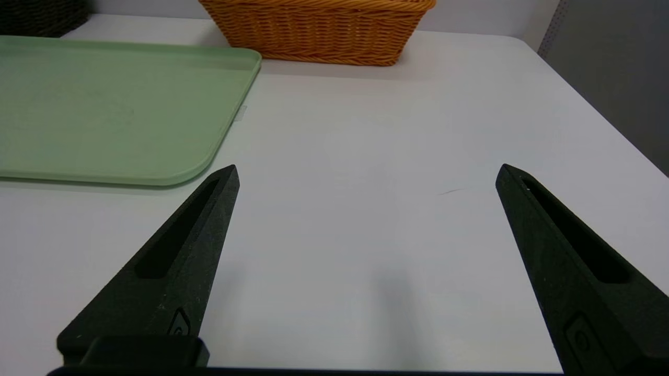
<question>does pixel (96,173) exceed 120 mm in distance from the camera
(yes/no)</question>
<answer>yes</answer>
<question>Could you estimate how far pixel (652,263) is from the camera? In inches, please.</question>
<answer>9.0 in</answer>
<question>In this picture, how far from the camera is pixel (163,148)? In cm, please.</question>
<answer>29.8 cm</answer>
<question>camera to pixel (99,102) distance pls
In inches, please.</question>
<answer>13.8 in</answer>
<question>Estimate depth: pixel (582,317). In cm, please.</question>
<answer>7.3 cm</answer>
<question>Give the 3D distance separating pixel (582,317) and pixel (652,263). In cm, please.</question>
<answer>22.4 cm</answer>
